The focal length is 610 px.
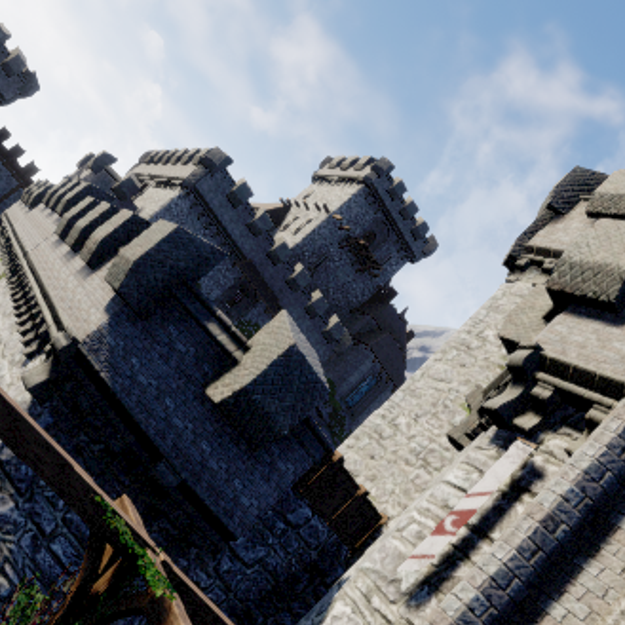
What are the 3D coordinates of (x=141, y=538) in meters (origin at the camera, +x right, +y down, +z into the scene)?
(-2.18, 2.78, 7.69)

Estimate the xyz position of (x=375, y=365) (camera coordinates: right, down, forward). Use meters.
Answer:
(5.27, 4.54, 57.84)

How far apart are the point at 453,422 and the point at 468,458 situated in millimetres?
5377

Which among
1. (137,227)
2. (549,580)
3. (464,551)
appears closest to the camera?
(549,580)

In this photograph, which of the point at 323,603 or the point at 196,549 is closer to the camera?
the point at 323,603

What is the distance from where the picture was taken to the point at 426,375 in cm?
1841

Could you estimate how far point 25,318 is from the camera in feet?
54.4

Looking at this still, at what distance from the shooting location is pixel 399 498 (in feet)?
51.4

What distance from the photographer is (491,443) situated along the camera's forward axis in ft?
36.8

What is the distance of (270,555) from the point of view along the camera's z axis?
46.0 ft

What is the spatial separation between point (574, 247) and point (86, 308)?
33.0ft

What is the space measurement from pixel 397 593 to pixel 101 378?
20.8ft

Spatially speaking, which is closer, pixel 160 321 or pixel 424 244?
pixel 160 321

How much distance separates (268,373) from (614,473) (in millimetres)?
5325

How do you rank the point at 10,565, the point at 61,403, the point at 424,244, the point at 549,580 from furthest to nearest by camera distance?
the point at 424,244, the point at 61,403, the point at 10,565, the point at 549,580

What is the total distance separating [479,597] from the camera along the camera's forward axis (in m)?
8.69

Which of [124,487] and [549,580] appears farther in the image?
[124,487]

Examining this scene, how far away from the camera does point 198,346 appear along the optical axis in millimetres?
11930

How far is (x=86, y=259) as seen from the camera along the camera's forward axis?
1522 cm

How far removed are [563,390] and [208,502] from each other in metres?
6.48

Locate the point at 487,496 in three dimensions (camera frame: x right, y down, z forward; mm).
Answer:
(2545, 2721, 10064)

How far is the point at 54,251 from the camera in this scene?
64.6 ft

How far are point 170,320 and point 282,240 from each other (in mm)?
37876
